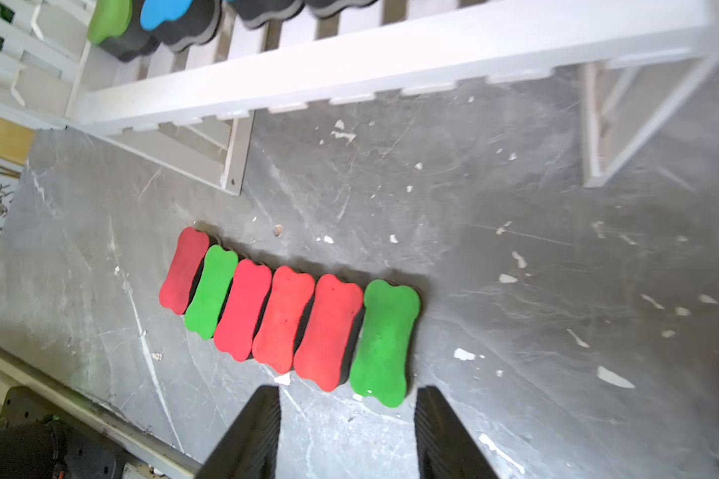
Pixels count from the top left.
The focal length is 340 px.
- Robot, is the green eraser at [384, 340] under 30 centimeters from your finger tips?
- yes
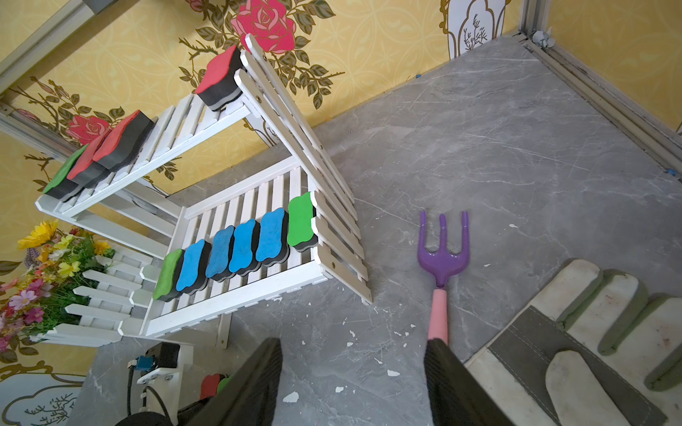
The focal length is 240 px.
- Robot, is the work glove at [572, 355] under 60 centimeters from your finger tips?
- yes
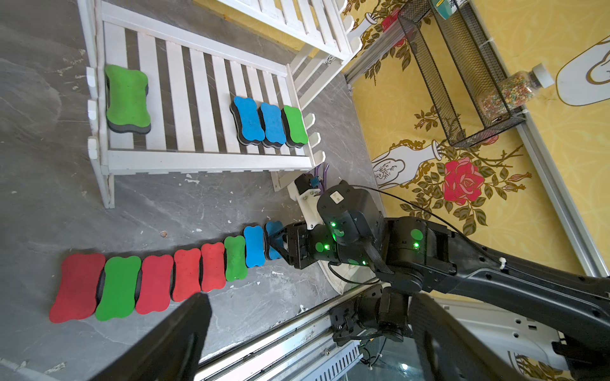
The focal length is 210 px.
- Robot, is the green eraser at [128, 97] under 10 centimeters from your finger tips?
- no
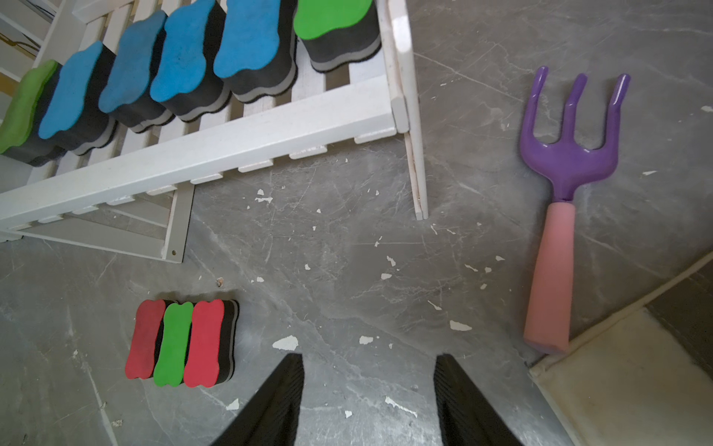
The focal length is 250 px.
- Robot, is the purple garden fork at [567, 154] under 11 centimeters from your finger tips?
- no
